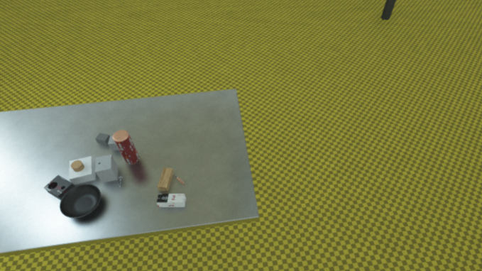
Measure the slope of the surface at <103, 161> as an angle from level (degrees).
1°
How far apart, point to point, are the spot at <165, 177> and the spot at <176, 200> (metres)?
0.11 metres
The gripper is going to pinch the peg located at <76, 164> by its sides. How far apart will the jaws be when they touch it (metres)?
0.04 metres
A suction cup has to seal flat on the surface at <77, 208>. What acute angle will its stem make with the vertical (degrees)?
1°
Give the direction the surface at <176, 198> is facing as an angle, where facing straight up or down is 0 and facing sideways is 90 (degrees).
1°
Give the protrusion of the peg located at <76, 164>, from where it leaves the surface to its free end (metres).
0.02 metres
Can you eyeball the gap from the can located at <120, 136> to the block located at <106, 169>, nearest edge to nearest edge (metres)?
0.03 metres
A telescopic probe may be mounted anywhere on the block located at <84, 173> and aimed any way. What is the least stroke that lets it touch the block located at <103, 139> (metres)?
0.08 metres
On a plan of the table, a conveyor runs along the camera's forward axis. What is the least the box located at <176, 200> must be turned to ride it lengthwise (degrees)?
86°
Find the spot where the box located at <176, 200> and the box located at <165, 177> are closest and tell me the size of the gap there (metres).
0.03 metres
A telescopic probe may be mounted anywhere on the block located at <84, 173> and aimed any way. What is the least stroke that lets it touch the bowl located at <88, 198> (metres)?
0.03 metres
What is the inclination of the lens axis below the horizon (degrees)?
48°
